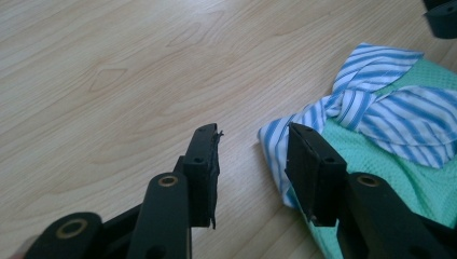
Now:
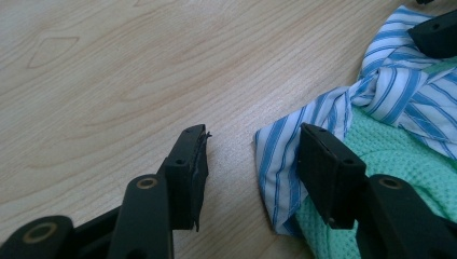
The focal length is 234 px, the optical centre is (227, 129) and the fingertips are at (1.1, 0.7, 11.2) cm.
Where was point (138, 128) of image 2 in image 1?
[172, 136]
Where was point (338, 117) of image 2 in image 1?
[317, 122]
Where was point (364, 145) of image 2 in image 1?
[335, 144]
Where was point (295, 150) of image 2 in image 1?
[284, 149]
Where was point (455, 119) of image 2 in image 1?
[395, 125]
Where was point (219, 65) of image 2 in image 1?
[231, 90]
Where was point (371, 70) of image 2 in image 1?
[339, 92]
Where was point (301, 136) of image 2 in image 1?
[289, 135]
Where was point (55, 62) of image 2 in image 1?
[110, 86]
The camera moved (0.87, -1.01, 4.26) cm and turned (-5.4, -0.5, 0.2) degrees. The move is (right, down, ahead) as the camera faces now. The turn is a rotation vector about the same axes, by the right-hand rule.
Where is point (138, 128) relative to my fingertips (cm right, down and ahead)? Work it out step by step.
Same point in image 1: (172, 136)
Lens distortion: small
Without the rotation = (172, 136) rotated by (5.4, 0.5, -0.2) degrees = (174, 114)
Shift in x = 174 - 138 = 36 px
Pixels from centre = 174 - 227 = -53 px
Depth = (focal length × move right - pixels from centre × move ahead) / shift = (234 × 0.87 - (-53) × 4.26) / 36 = (203.58 - (-225.78)) / 36 = 429.36 / 36 = 11.9 cm
Right of the camera = (x - centre x) × depth / focal length = (138 - 227) × 11.9 / 234 = -4.5 cm
Down from the camera = (y - centre y) × depth / focal length = (128 - 129) × 11.9 / 234 = -0.1 cm
From the fingertips = (right, down, depth) - fingertips = (-4.5, -0.1, 11.9) - (1.1, 0.7, 11.2) = (-5.6, -0.8, 0.7) cm
Would the fingertips close on that exact spot? no
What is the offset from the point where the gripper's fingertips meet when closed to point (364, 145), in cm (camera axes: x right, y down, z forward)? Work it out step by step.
Same point in image 1: (335, 144)
Lens distortion: small
Without the rotation = (335, 144) rotated by (5.4, 0.5, -0.2) degrees = (337, 122)
Shift in x = 337 - 364 = -27 px
Pixels from centre = 337 - 227 = 110 px
Depth = (focal length × move right - pixels from centre × move ahead) / shift = (234 × 0.87 - 110 × 4.26) / (-27) = (203.58 - 468.6) / (-27) = -265.02 / (-27) = 9.8 cm
Right of the camera = (x - centre x) × depth / focal length = (364 - 227) × 9.8 / 234 = 5.7 cm
Down from the camera = (y - centre y) × depth / focal length = (145 - 129) × 9.8 / 234 = 0.7 cm
From the fingertips = (right, down, depth) - fingertips = (5.7, 0.7, 9.8) - (1.1, 0.7, 11.2) = (4.6, 0.0, -1.4) cm
Would the fingertips close on that exact spot? maybe
